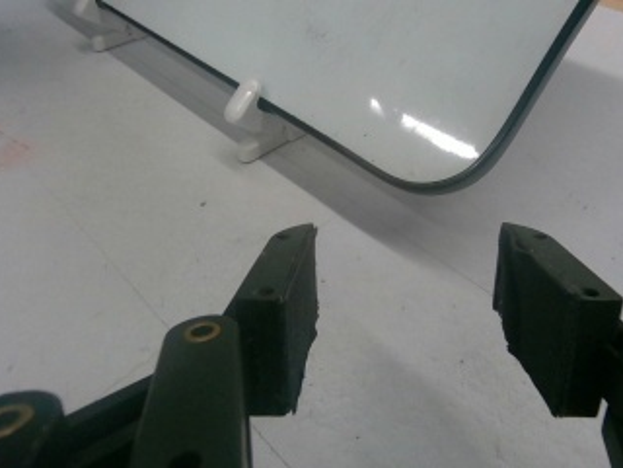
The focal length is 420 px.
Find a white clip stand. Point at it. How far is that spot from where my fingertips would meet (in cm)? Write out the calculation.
Where the fingertips would meet: at (402, 258), depth ≈ 11.2 cm
White clip stand: at (265, 131), depth ≈ 20.8 cm
Forward = object depth − fingertip depth = 20.8 − 11.2 = 9.6 cm
Right of the fingertips ≈ -6.0 cm
Down from the fingertips ≈ -5.6 cm
Straight-line distance = √(forward² + right² + down²) = √(9.6² + (-6.0)² + (-5.6)²) = 12.6 cm
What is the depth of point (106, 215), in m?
0.190
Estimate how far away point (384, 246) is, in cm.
18.0
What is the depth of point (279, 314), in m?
0.070
